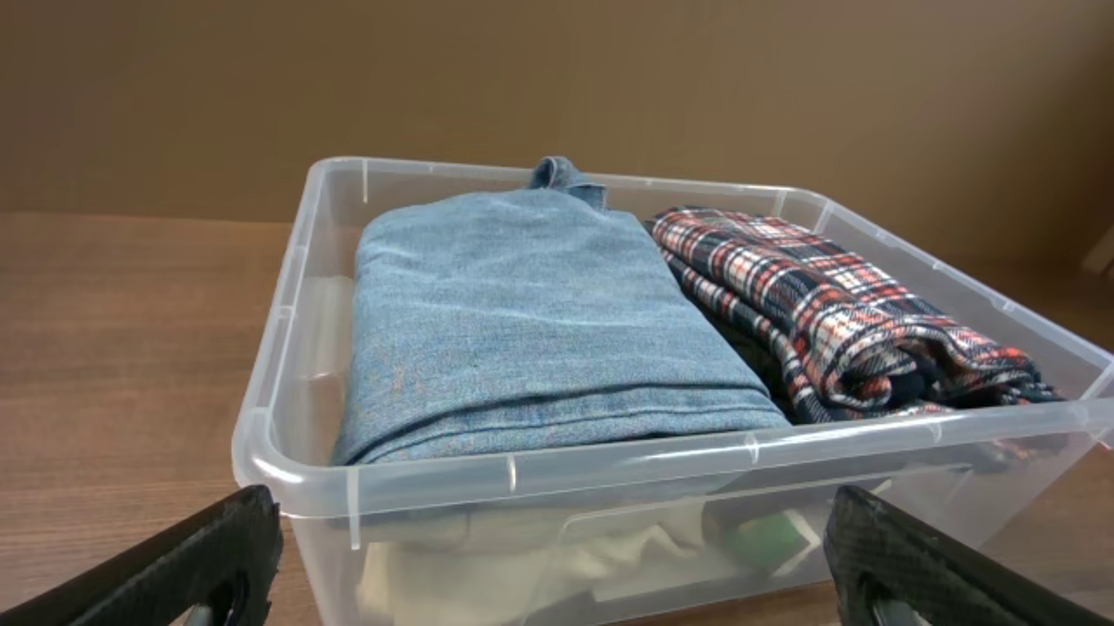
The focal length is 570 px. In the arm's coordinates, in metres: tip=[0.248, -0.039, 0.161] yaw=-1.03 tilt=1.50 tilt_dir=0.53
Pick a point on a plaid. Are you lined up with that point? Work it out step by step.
Plaid: pixel (836, 313)
Spot straight below the gripper: below the picture
Error right in the picture ≈ 0.132 m
Error up in the picture ≈ 0.155 m
Picture right, in the arm's axes = (cos(yaw), sin(yaw)) = (cos(-1.03), sin(-1.03)) = (0.515, -0.857)
Picture up, in the arm's axes = (-sin(yaw), cos(yaw)) = (0.857, 0.515)
Move = error right · picture right + error up · picture up = 0.132 · (0.515, -0.857) + 0.155 · (0.857, 0.515) = (0.201, -0.033) m
New position = tip + move = (0.248, -0.039) + (0.201, -0.033) = (0.449, -0.072) m
Distance to move = √(0.201² + (-0.033)²) = 0.204 m
Lined up (within 0.02 m)? 0.204 ≥ 0.02, so no
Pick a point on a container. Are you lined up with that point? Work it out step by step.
Container: pixel (281, 437)
Spot straight below the gripper: below the picture
Error right in the picture ≈ -0.072 m
Error up in the picture ≈ 0.055 m
Picture right, in the arm's axes = (cos(yaw), sin(yaw)) = (cos(-1.03), sin(-1.03)) = (0.515, -0.857)
Picture up, in the arm's axes = (-sin(yaw), cos(yaw)) = (0.857, 0.515)
Move = error right · picture right + error up · picture up = -0.072 · (0.515, -0.857) + 0.055 · (0.857, 0.515) = (0.010, 0.090) m
New position = tip + move = (0.248, -0.039) + (0.010, 0.090) = (0.258, 0.051) m
Distance to move = √(0.010² + 0.090²) = 0.091 m
Lined up (within 0.02 m)? 0.091 ≥ 0.02, so no
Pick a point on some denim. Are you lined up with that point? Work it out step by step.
Denim: pixel (524, 331)
Spot straight below the gripper: below the picture
Error right in the picture ≈ -0.006 m
Error up in the picture ≈ 0.139 m
Picture right, in the arm's axes = (cos(yaw), sin(yaw)) = (cos(-1.03), sin(-1.03)) = (0.515, -0.857)
Picture up, in the arm's axes = (-sin(yaw), cos(yaw)) = (0.857, 0.515)
Move = error right · picture right + error up · picture up = -0.006 · (0.515, -0.857) + 0.139 · (0.857, 0.515) = (0.116, 0.077) m
New position = tip + move = (0.248, -0.039) + (0.116, 0.077) = (0.364, 0.038) m
Distance to move = √(0.116² + 0.077²) = 0.139 m
Lined up (within 0.02 m)? 0.139 ≥ 0.02, so no
